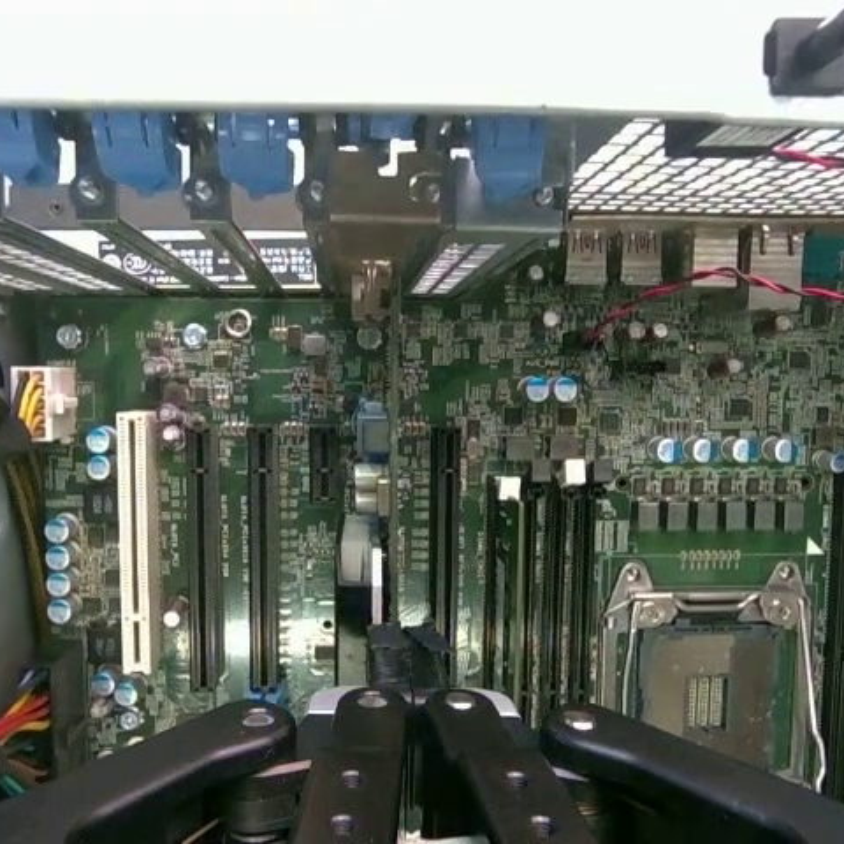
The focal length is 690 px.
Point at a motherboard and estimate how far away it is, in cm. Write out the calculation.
Pixel: (577, 493)
Opposite edges: (49, 490), (837, 527)
Apparent size = √((837 - 49)² + (527 - 490)²) = 789 px
Actual size ≈ 27.6 cm
Depth = focal length · actual size / apparent size = 690 · 27.6 / 789 = 24.1 cm
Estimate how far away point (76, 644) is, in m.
0.23
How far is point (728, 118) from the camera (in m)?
0.09
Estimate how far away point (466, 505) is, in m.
0.24
